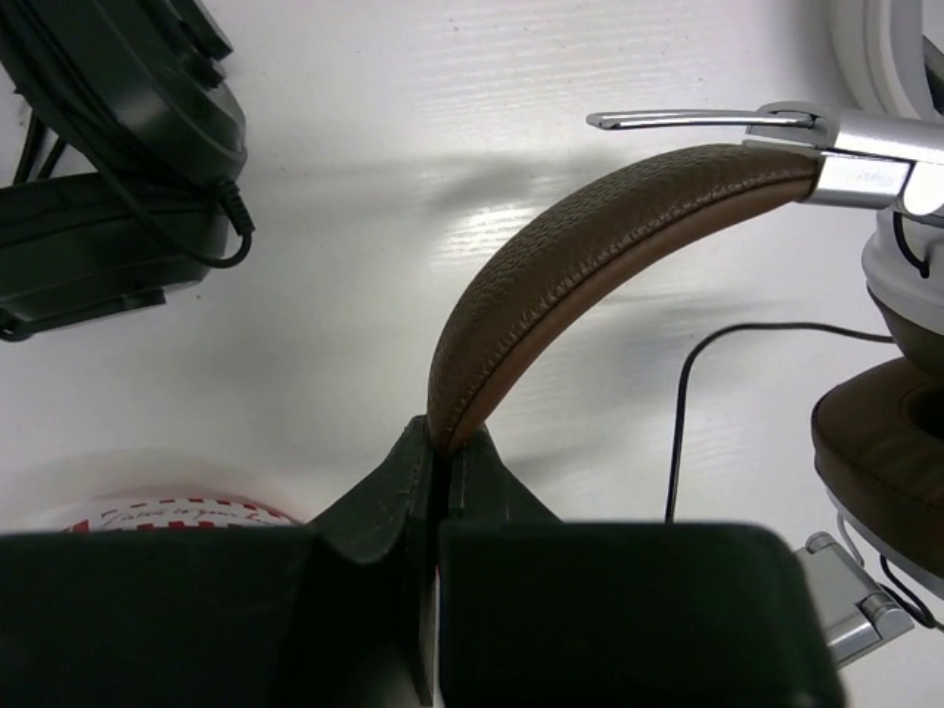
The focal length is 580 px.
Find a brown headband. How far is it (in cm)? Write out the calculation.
Pixel: (657, 205)
Edges: (429, 381), (752, 148)
Apparent size = sqrt((752 - 429)^2 + (381 - 148)^2) = 398 px
Real size ≈ 7.3 cm
Depth = focal length * real size / apparent size = 580 * 7.3 / 398 = 10.6 cm
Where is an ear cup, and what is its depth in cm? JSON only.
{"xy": [879, 421], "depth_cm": 15.2}
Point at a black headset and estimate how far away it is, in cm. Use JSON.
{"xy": [123, 77], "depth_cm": 17.0}
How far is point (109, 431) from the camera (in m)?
0.26
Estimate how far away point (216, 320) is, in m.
0.26
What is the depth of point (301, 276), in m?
0.26
